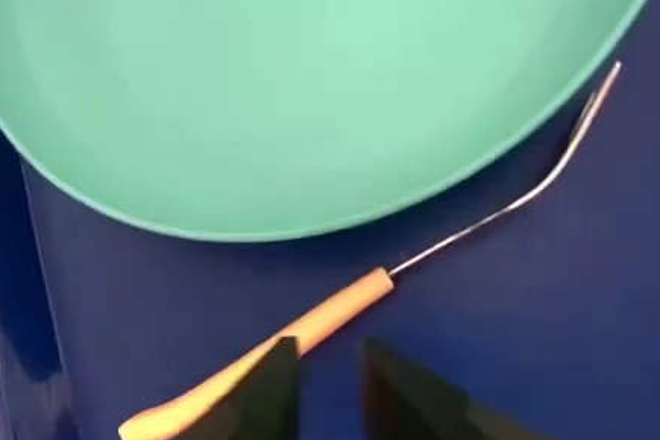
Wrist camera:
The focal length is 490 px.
Looking through the gripper camera, what's the vertical distance between the gripper's aim line and the orange handle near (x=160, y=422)?
a) 2.2 in up
b) 2.2 in down
b)
To get my fingers lined up with the orange handle, which way and how far do I move sideways?
a) 2.1 in to the right
b) 2.1 in to the left
b)
Along the gripper's pointing direction, how far is the fingertip plane from the orange handle?
a) 1.9 in
b) 1.3 in
c) 0.9 in
a)
